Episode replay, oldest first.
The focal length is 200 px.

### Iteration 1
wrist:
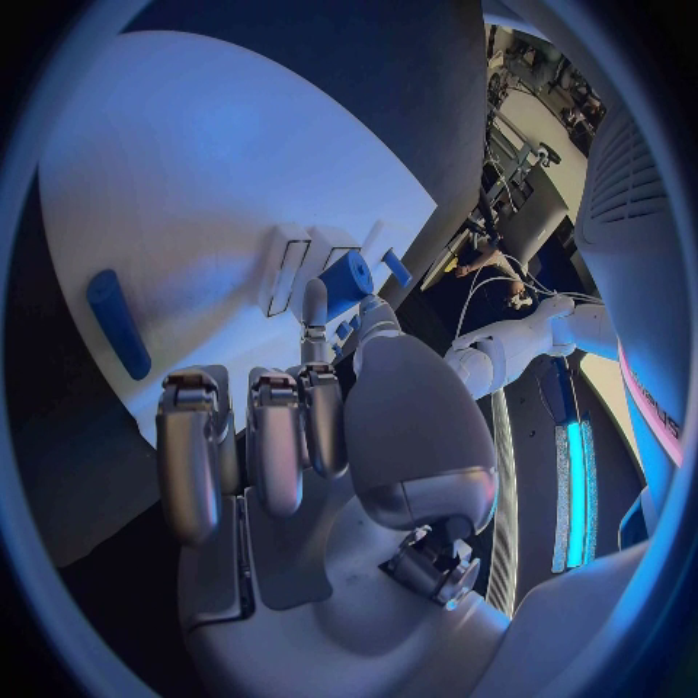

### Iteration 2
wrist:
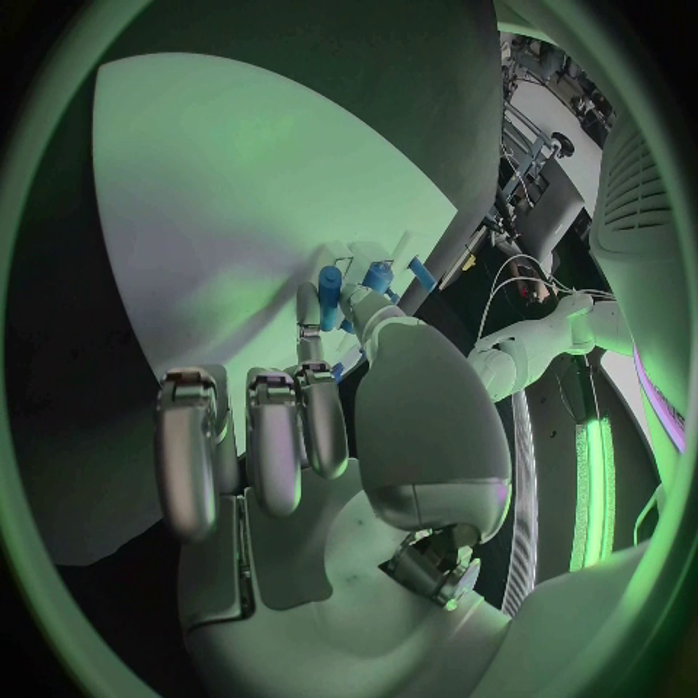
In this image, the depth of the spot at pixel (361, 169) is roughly 0.094 m.
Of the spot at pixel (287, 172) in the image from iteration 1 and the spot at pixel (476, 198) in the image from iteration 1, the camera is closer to the spot at pixel (287, 172) in the image from iteration 1.
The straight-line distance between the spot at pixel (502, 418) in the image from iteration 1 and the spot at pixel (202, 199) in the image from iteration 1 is 3.248 m.
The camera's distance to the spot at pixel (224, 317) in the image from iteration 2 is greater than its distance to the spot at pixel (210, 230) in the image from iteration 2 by 0.037 m.
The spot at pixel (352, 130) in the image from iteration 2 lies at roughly 0.072 m from the camera.
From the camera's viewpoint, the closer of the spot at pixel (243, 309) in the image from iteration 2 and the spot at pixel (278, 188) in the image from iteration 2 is the spot at pixel (278, 188) in the image from iteration 2.
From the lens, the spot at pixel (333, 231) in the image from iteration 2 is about 0.118 m away.
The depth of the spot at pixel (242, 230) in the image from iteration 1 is 0.087 m.
